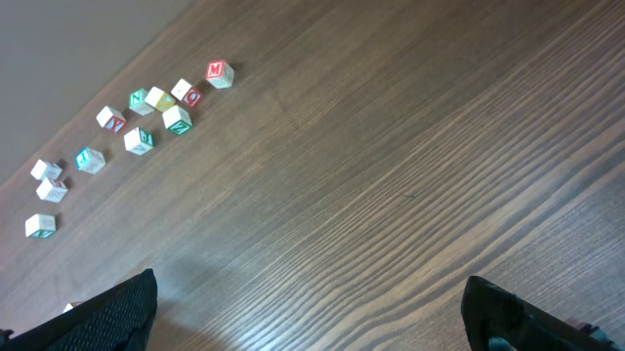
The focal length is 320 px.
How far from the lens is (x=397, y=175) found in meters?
0.38

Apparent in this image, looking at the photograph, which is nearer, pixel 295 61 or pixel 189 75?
pixel 295 61

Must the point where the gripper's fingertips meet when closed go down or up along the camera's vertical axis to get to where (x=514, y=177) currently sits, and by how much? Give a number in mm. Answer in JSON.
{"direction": "up", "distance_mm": 31}

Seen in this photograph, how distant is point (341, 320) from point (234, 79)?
0.39 meters

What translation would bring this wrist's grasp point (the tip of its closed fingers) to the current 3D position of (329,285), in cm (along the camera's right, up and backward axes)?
(2.4, -9.5, -27.6)

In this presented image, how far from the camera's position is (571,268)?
301mm

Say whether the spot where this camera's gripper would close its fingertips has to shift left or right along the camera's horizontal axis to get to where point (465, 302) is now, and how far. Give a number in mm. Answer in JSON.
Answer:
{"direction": "right", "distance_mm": 46}

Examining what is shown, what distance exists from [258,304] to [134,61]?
1.682 ft

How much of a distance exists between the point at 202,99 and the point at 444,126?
370 mm

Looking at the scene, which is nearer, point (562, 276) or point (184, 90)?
point (562, 276)

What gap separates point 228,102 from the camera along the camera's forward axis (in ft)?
1.64

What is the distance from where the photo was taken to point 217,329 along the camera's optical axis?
15.70 inches

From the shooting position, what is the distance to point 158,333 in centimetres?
42.3

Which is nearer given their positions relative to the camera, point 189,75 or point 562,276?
point 562,276

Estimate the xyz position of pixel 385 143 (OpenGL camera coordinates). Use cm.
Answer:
(9.5, 3.8, -39.7)

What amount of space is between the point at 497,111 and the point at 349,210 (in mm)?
207

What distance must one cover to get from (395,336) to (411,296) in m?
0.04

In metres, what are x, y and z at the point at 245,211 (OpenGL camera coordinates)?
(-0.088, -0.050, -0.434)

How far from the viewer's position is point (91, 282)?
0.48m

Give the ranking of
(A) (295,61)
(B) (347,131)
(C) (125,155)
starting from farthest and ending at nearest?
(C) (125,155), (A) (295,61), (B) (347,131)

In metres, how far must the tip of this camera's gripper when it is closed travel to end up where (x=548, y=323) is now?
0.06

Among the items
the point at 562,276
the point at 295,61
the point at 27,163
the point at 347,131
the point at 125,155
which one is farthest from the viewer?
the point at 27,163

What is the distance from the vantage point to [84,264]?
0.50 metres

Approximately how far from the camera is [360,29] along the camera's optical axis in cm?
45.8

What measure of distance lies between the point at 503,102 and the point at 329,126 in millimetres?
209

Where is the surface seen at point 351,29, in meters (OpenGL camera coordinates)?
(0.061, 0.212, -0.463)

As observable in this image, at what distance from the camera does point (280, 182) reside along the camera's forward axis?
42.9 cm
